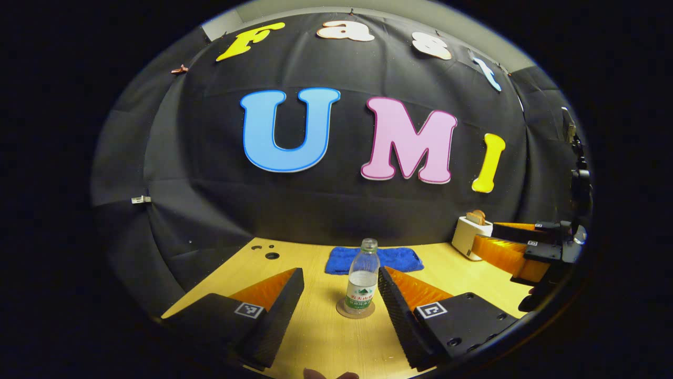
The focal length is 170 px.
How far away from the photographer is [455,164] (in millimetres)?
504

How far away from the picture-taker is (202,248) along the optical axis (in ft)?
1.947

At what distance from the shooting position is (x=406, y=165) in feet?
1.658

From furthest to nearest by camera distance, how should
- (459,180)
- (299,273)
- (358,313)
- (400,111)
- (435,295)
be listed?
(459,180)
(400,111)
(358,313)
(299,273)
(435,295)

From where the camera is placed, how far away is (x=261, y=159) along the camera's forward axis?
491mm

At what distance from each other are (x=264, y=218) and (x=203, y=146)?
414 mm

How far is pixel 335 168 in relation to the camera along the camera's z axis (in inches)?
20.12

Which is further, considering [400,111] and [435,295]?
[400,111]

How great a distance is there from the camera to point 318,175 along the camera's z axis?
1.701 feet

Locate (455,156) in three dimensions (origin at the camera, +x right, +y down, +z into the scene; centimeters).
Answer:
(43.8, -15.1, 49.5)

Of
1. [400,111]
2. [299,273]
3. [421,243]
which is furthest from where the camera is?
[421,243]

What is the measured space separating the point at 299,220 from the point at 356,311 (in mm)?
400

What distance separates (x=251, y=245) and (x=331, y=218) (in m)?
0.375

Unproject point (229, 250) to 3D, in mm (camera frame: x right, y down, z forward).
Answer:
(-495, 308, 623)

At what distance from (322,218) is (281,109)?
43.6 cm

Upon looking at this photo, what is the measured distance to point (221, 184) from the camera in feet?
1.735

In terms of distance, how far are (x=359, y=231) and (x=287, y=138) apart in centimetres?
43.9

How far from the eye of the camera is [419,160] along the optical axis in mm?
501

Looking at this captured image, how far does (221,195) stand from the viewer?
544 mm

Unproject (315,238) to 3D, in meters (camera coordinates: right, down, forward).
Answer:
(-0.080, 0.207, 0.634)

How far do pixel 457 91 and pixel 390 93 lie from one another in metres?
0.321

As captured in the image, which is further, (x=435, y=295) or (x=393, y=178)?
(x=393, y=178)
